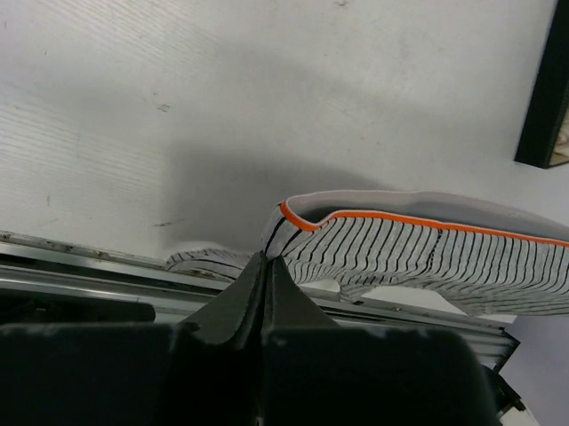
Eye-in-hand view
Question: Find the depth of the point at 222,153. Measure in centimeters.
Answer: 32.4 centimeters

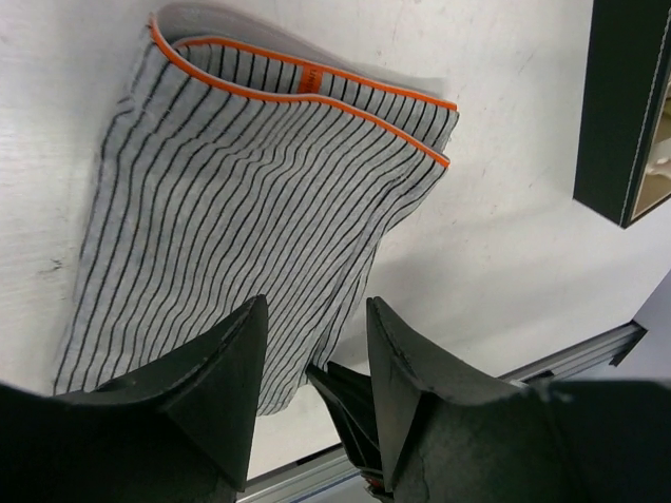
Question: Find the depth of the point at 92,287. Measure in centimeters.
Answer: 19.9 centimeters

